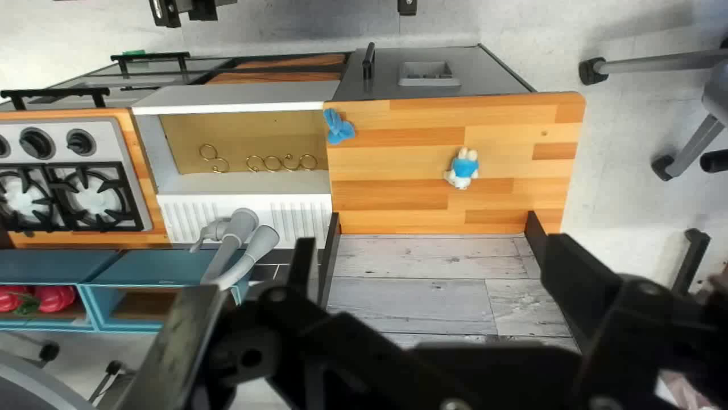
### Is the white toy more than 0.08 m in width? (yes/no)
No.

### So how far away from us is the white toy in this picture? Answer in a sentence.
The depth is 0.68 m.

